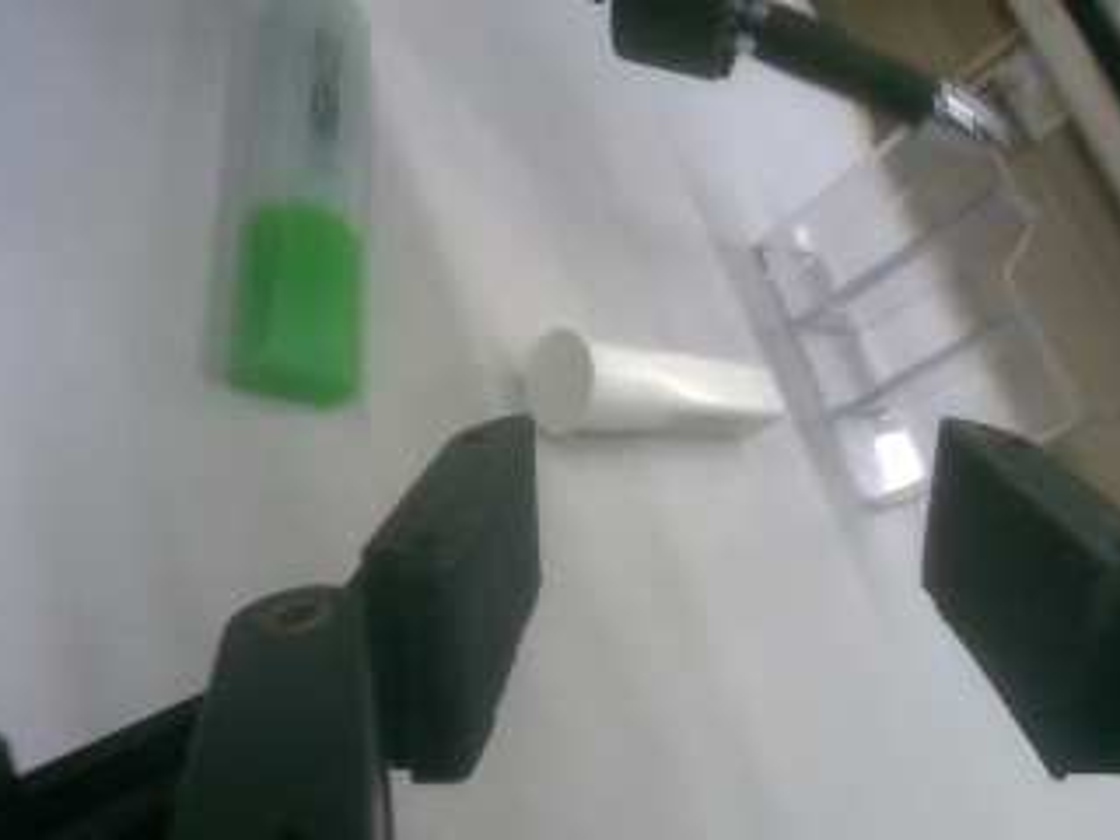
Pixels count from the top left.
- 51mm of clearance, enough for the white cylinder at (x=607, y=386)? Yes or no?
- yes
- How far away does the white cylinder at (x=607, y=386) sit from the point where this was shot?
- 19.0cm from the camera.
